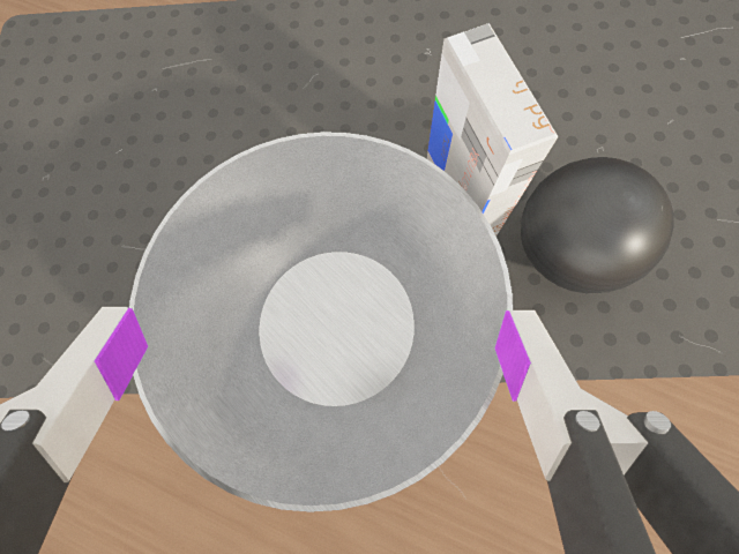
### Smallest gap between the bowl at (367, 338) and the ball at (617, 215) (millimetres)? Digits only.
28

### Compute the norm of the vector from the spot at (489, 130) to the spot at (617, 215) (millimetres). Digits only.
58

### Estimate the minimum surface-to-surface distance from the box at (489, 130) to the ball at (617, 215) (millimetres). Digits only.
6

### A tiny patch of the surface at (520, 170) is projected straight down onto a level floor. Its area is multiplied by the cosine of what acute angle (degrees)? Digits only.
90

